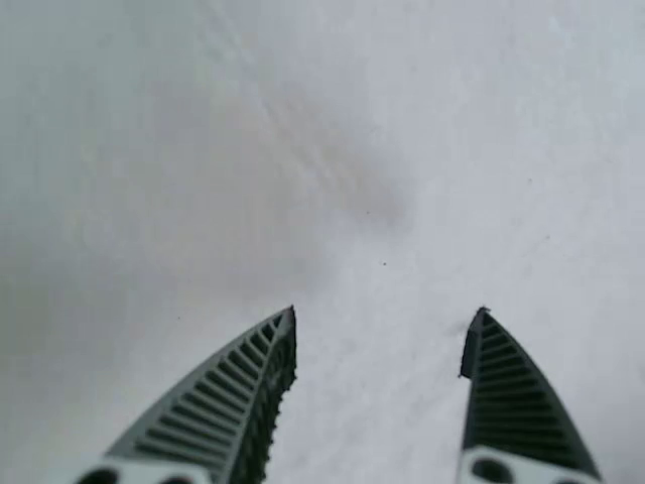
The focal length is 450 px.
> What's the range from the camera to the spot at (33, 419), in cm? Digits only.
13.5
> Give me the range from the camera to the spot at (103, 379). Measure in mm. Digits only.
138
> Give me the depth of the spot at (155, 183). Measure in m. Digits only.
0.140
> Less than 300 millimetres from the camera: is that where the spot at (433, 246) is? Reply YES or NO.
YES
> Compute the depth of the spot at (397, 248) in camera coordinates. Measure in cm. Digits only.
15.1
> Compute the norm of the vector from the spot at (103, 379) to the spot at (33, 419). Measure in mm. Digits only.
23
